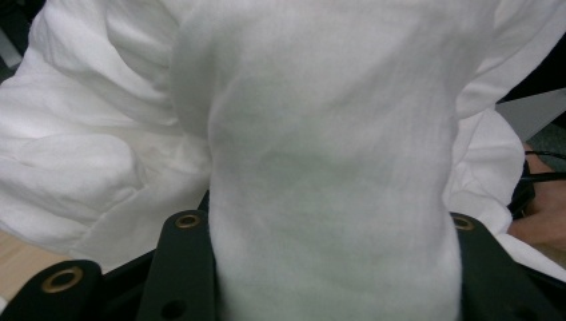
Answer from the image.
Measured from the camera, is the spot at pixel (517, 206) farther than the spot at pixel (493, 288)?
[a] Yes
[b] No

a

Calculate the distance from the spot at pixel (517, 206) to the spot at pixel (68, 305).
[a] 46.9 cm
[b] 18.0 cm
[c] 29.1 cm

c

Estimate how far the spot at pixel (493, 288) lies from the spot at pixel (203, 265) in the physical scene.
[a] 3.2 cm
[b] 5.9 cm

b

